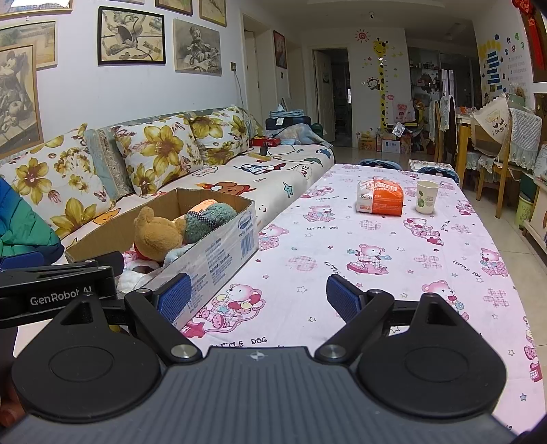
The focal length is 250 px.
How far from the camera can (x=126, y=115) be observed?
3.818 ft

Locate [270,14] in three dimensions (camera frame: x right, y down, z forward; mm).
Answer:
(132, -2689, 2444)

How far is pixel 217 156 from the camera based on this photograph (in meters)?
1.46

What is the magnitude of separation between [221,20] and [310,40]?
236.2cm

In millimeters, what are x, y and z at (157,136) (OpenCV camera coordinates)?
(-480, -406, 1067)

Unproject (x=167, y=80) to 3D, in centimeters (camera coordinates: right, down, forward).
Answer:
(-60.2, -92.4, 136.8)

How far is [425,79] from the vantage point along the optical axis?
10.097 feet

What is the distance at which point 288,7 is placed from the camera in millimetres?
2342

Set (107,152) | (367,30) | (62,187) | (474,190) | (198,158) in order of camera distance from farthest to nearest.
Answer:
1. (367,30)
2. (474,190)
3. (198,158)
4. (107,152)
5. (62,187)

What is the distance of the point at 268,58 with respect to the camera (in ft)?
8.34

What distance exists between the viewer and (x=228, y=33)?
71.75 inches

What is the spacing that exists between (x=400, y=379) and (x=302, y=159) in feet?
4.96

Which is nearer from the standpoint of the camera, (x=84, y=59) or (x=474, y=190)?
(x=84, y=59)

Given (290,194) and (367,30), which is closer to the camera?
(290,194)

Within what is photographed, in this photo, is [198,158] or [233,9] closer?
[198,158]

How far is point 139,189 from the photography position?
98.3cm

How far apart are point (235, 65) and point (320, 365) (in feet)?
8.05

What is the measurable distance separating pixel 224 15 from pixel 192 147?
1.55 m

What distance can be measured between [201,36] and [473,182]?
2.69 metres

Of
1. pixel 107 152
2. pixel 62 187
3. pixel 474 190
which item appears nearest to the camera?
pixel 62 187

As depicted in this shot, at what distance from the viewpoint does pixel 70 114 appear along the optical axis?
2.808 feet

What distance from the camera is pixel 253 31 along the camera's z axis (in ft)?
7.93

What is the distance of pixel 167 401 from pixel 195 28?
2124mm
